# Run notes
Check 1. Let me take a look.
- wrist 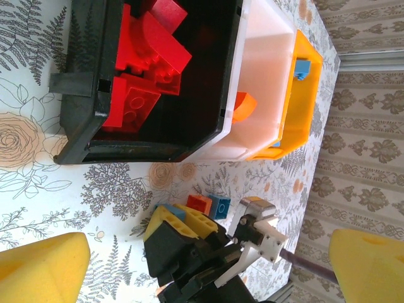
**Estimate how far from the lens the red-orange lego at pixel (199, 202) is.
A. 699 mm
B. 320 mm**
B. 320 mm

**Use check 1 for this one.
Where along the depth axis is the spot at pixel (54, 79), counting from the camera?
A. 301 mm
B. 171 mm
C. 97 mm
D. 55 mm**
B. 171 mm

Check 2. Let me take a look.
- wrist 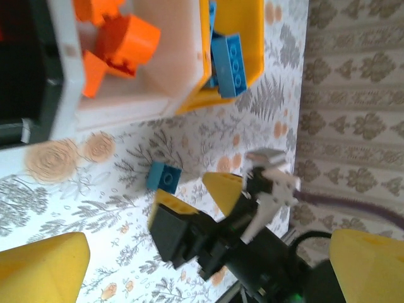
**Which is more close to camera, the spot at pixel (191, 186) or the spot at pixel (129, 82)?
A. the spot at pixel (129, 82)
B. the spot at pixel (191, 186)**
A. the spot at pixel (129, 82)

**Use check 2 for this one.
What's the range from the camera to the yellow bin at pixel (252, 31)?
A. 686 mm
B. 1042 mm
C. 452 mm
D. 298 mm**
D. 298 mm

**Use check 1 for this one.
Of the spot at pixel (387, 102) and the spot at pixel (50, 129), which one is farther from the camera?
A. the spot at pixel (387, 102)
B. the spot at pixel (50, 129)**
A. the spot at pixel (387, 102)

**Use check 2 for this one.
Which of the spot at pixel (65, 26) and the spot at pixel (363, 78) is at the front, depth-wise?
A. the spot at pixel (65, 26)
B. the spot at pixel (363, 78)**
A. the spot at pixel (65, 26)

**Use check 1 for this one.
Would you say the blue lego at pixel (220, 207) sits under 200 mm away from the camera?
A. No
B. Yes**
A. No

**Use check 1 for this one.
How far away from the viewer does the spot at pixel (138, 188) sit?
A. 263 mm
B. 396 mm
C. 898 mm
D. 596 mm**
A. 263 mm

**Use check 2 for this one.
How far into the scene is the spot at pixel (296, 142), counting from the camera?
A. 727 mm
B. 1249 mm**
A. 727 mm

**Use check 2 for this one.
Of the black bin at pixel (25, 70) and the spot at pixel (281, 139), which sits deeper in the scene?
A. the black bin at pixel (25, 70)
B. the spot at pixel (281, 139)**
B. the spot at pixel (281, 139)

